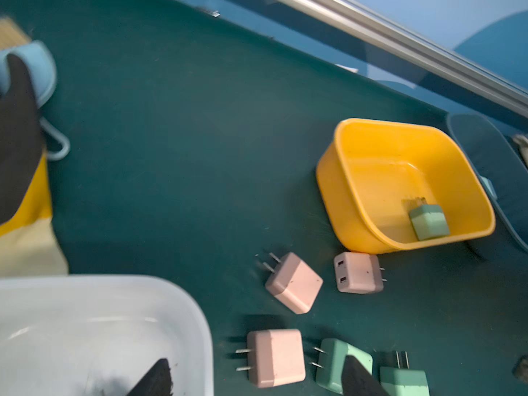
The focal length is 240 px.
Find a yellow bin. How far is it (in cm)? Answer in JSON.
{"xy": [328, 189], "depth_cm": 29.2}
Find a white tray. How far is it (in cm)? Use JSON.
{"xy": [100, 287], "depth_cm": 15.4}
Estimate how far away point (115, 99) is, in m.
0.27
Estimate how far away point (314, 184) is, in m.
0.32
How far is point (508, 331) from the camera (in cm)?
34.1
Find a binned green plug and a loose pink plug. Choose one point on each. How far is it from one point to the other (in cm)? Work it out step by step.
Binned green plug: at (429, 221), depth ~ 32.9 cm
Loose pink plug: at (275, 357), depth ~ 20.2 cm
Difference in the image plane ~ 24.1 cm
Depth difference = 32.9 - 20.2 = 12.7 cm
Straight-line distance = sqrt(difference in the image plane**2 + depth difference**2) = sqrt(24.1**2 + 12.7**2) = 27.2 cm
